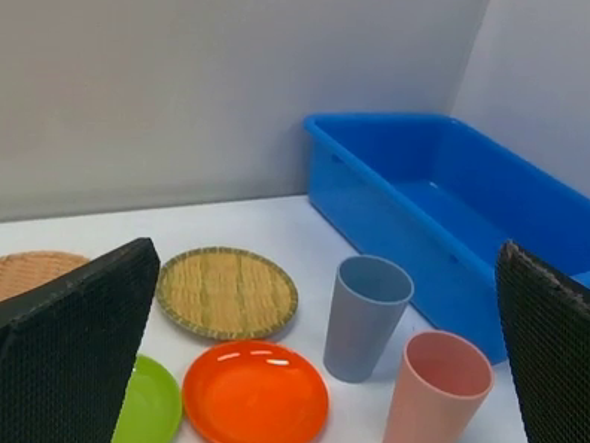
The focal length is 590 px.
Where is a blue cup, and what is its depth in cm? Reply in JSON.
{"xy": [364, 333], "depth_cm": 62.4}
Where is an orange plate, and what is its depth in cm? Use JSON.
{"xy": [254, 397], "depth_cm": 60.5}
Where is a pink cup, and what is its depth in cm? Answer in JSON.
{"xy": [437, 394], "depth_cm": 51.0}
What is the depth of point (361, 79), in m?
1.037
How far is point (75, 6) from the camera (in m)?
0.714
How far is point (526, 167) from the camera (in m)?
1.035
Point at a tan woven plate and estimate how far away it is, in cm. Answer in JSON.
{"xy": [9, 275], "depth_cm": 66.0}
